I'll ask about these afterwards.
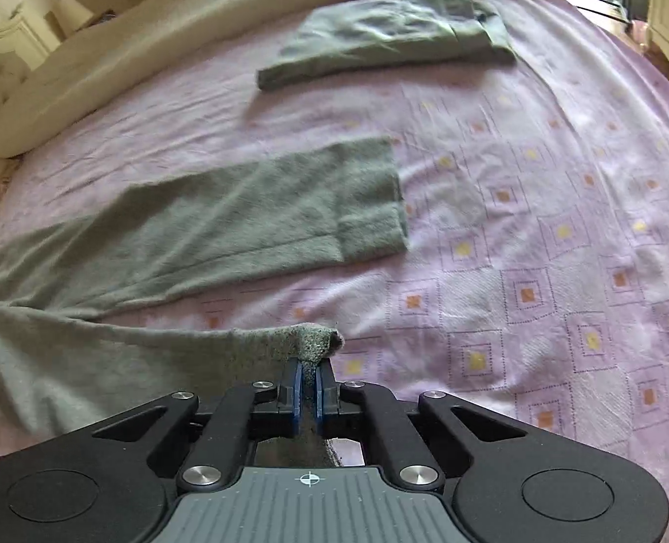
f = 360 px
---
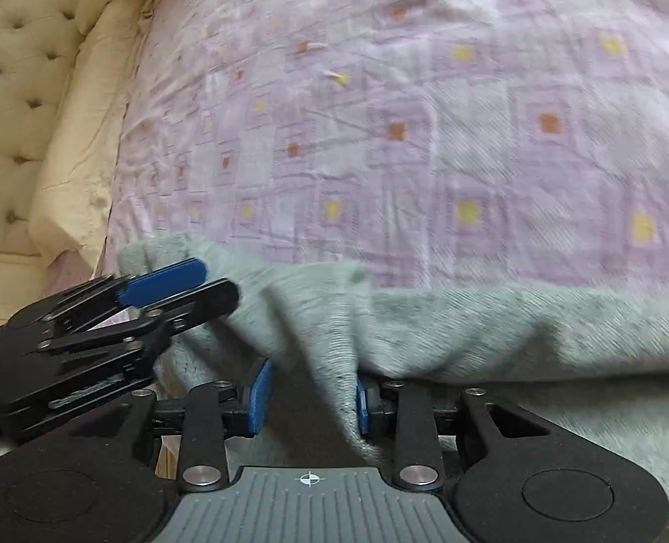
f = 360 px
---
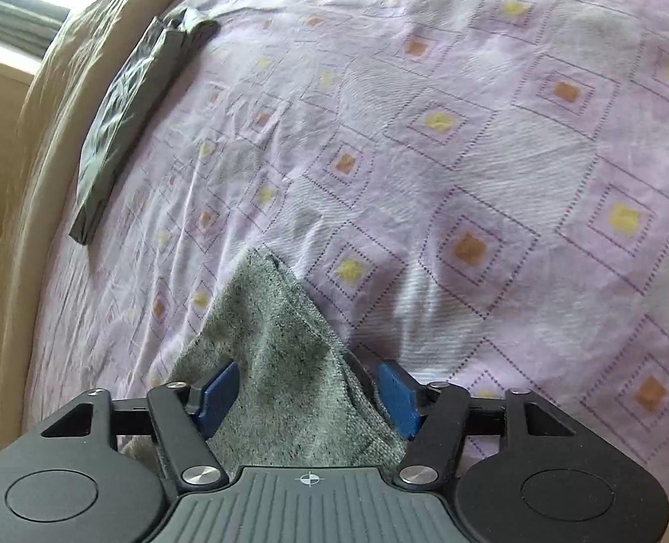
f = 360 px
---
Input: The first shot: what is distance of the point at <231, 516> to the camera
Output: approx. 1.8 in
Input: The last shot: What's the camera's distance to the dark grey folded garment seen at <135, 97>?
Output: approx. 13.7 in
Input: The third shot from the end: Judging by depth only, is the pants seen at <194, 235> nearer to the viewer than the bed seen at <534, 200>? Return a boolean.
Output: false
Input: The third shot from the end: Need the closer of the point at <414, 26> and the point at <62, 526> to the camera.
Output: the point at <62, 526>
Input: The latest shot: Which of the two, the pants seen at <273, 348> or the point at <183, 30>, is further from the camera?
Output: the point at <183, 30>
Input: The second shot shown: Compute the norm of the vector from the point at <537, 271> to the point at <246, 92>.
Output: approx. 10.6 in
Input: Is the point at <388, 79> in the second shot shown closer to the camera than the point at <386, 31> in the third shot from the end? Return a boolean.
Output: true
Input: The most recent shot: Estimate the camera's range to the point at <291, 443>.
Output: approx. 5.5 in
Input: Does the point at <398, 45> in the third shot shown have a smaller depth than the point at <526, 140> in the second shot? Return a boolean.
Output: false
